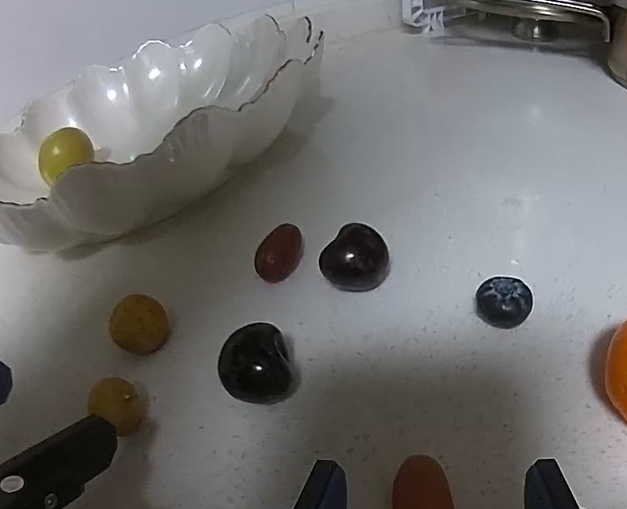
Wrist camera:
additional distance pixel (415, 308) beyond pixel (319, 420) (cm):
3
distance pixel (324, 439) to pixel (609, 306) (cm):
13
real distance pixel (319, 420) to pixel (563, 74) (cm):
38
